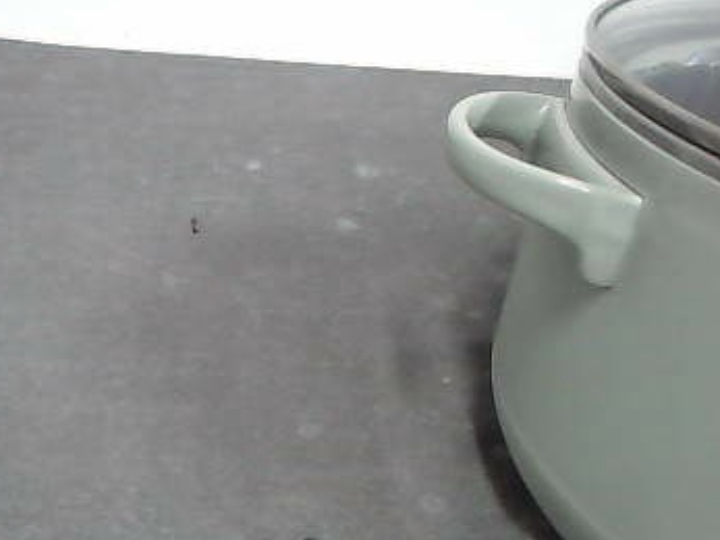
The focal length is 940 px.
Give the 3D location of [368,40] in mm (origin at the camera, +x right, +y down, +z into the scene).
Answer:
(6, -172, 728)

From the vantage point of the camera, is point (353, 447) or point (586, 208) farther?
point (353, 447)

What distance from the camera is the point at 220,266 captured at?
434mm

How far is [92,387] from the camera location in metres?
0.342

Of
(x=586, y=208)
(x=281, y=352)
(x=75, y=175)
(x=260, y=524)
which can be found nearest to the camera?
(x=586, y=208)

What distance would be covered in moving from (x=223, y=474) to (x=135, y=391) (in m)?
0.056

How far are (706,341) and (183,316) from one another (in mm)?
233

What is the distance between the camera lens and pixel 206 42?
0.715 m

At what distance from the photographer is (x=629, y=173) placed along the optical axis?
234 millimetres

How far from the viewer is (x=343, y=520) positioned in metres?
0.296

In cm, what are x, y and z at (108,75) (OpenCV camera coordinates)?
(-17.3, -13.3, 65.2)

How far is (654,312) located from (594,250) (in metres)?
0.021

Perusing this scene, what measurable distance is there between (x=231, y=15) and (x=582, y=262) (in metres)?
0.526

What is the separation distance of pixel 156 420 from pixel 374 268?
0.153 meters

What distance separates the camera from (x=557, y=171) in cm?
26.2

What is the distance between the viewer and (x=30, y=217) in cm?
45.6

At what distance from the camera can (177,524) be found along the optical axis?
0.285 m

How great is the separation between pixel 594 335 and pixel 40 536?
170 millimetres

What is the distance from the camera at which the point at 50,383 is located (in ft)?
1.115

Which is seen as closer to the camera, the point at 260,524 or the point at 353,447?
the point at 260,524

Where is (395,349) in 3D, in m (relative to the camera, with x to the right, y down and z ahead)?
(0.015, 0.033, 0.388)

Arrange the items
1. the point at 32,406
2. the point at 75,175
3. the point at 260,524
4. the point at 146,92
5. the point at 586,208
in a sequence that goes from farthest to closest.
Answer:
the point at 146,92 > the point at 75,175 > the point at 32,406 > the point at 260,524 > the point at 586,208

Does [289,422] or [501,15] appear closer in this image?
[289,422]
